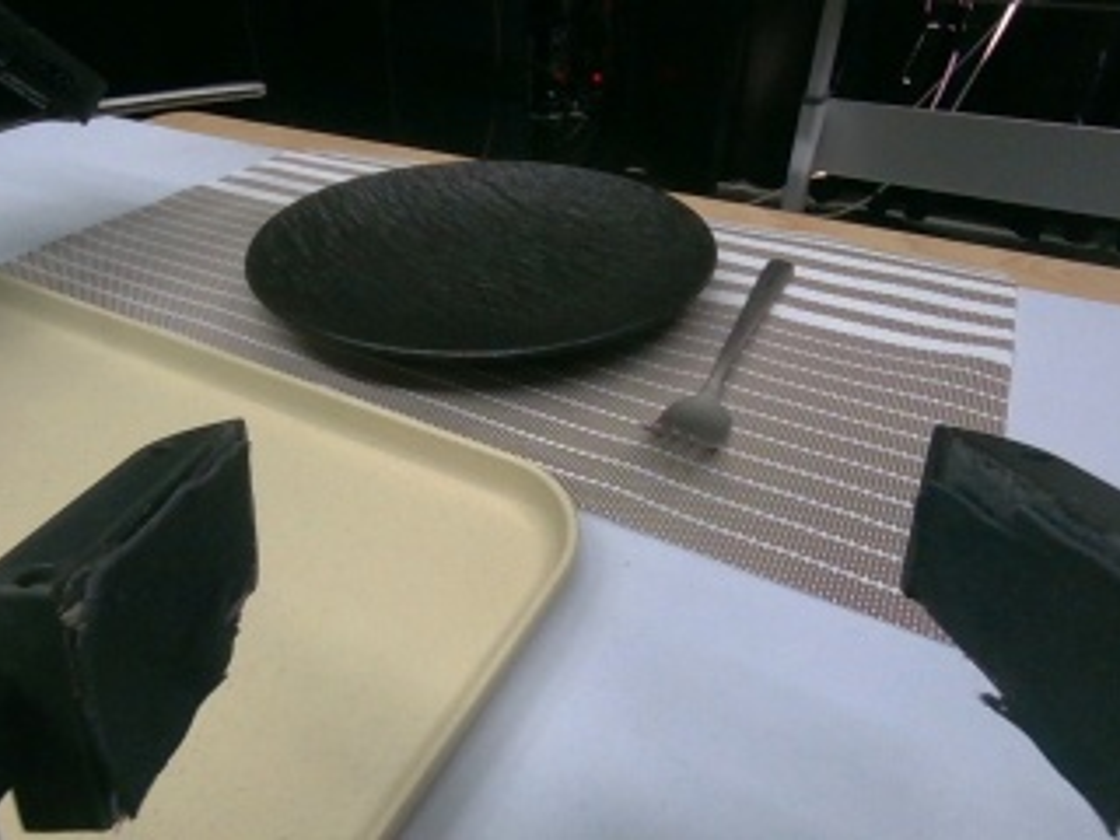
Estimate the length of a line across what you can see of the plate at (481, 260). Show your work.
True size ≈ 20.1 cm
Edge pixels: (246, 260), (712, 260)
Apparent size = 712 − 246 = 466 px
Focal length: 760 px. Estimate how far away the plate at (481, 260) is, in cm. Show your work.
Depth = focal length × true size / apparent size = 760 × 20.1 / 466 = 32.8 cm
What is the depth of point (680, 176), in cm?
185.5
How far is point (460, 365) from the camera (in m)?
0.298
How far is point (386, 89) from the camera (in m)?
1.494
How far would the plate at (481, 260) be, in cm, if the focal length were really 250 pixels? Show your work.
Depth = focal length × true size / apparent size = 250 × 20.1 / 466 = 10.8 cm
